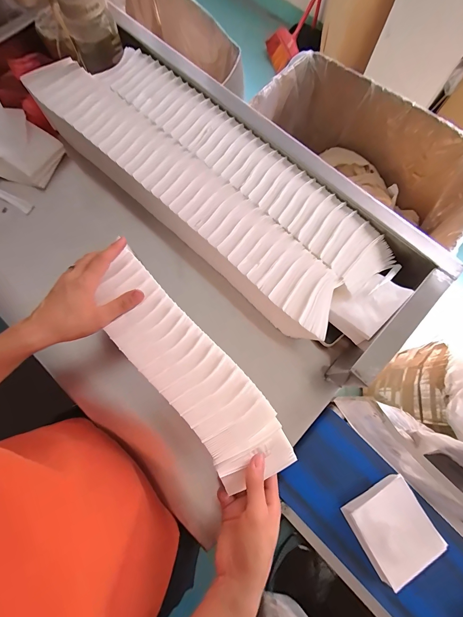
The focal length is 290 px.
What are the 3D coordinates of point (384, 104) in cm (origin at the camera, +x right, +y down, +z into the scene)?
(39.2, -52.1, 74.6)

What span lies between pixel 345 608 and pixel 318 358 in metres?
0.83

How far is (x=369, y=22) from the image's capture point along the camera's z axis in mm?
1232

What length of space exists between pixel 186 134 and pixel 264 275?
0.893 feet

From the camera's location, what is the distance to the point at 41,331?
34.1 centimetres

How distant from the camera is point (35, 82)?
19.33 inches

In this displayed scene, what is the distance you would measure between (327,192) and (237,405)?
343 millimetres

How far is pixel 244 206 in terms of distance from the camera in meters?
0.44

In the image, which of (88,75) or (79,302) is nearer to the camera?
(79,302)

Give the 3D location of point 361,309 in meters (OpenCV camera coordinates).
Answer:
(0.186, 0.001, 0.417)

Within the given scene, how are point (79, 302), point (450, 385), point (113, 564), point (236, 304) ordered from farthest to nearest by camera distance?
point (450, 385)
point (236, 304)
point (79, 302)
point (113, 564)

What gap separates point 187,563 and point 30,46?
2.955 feet

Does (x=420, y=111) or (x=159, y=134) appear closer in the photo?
(x=159, y=134)

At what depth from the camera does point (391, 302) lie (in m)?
0.41

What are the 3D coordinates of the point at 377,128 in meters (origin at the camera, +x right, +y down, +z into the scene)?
(0.399, -0.492, 0.796)

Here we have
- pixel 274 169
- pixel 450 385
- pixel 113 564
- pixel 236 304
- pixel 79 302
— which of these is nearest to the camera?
pixel 113 564

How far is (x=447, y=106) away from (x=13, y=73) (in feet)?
5.25

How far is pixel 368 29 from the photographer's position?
49.19 inches

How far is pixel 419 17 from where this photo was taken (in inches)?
43.91

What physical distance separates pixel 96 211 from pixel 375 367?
0.57m

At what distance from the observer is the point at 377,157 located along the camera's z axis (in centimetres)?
85.2

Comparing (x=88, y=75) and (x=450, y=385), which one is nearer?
(x=88, y=75)

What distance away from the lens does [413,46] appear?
119.5 cm
